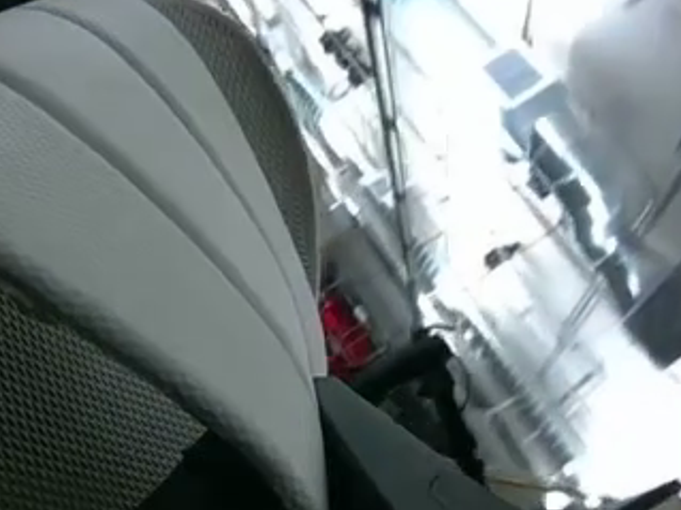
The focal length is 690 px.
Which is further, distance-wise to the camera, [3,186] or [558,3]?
[558,3]

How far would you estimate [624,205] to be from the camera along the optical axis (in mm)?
4019

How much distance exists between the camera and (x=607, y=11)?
344.6 cm

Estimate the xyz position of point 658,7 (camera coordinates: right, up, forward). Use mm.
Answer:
(1306, 1033, 3176)

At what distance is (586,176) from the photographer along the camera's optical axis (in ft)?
13.394

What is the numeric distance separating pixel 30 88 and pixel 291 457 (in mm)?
52

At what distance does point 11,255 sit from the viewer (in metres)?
0.061

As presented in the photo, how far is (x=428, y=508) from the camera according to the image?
65 mm

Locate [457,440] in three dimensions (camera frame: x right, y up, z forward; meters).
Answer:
(0.191, -0.311, 1.187)

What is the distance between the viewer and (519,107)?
4.160 metres

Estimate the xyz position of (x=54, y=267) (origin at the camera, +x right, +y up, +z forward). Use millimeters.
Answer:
(-28, -1, 64)

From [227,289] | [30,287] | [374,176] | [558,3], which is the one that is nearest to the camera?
[30,287]

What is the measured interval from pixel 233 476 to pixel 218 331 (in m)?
0.016

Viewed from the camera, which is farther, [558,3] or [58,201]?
[558,3]

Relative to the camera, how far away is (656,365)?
411.4 centimetres

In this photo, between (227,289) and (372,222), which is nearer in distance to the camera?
(227,289)

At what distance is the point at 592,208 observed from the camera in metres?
4.140

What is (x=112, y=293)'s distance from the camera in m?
0.068

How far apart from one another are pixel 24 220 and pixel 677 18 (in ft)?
11.427

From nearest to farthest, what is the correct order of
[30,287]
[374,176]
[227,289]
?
[30,287] < [227,289] < [374,176]

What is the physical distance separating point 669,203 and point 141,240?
3.996 metres

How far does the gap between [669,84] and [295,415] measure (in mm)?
3637

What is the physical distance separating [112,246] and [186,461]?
0.025 m
